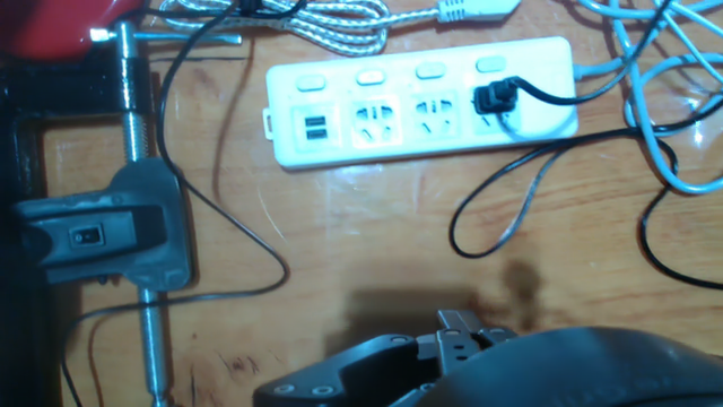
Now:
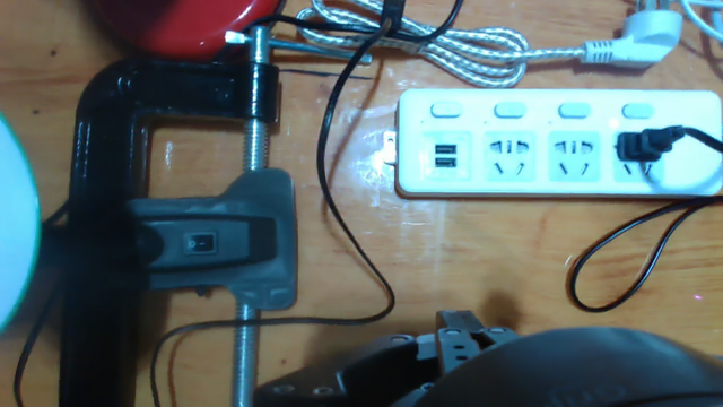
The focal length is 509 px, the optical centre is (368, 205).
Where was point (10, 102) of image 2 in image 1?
out of view
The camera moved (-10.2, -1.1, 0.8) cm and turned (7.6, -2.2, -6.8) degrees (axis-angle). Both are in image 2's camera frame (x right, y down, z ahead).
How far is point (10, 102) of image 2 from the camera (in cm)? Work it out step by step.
Same point in image 1: out of view, so can't triangulate
Depth by eye ≈ 29.8 cm
